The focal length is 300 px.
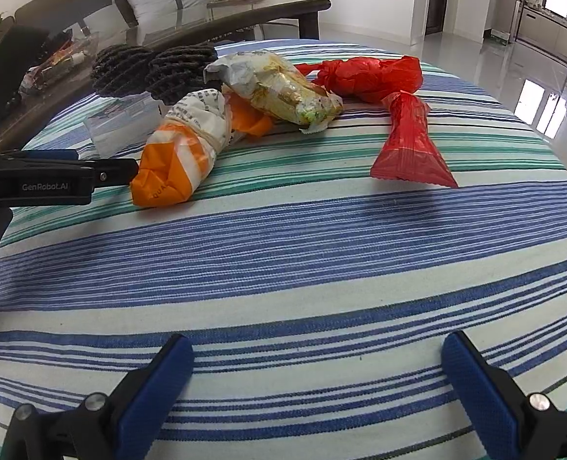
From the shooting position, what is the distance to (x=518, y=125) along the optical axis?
0.726ft

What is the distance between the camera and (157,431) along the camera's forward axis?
0.072m

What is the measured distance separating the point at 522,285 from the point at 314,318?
10.6cm

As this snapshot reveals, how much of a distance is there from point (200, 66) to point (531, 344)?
251mm

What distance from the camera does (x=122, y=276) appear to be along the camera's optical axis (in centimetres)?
14.0

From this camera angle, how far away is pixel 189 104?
6.42 inches

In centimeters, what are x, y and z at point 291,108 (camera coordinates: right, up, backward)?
(0.4, 7.1, -16.6)

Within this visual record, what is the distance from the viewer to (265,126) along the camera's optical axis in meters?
0.192

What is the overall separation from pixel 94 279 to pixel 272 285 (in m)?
0.101

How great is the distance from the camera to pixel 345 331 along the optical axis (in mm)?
112

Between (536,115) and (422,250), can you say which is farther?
(536,115)

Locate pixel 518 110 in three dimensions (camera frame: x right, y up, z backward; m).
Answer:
(1.340, 0.753, -1.265)

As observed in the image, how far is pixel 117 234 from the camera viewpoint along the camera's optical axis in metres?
0.161

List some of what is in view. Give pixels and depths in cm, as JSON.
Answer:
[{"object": "crumpled pale snack bag", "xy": [282, 92], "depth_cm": 16.6}, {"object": "round worktop", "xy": [316, 250], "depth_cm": 13.9}, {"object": "red wrapper", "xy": [409, 143], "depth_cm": 14.0}]

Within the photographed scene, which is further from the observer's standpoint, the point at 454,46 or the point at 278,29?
the point at 454,46

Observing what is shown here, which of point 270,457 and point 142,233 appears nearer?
point 270,457

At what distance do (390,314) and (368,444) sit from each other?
5.4 centimetres

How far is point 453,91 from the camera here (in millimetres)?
265
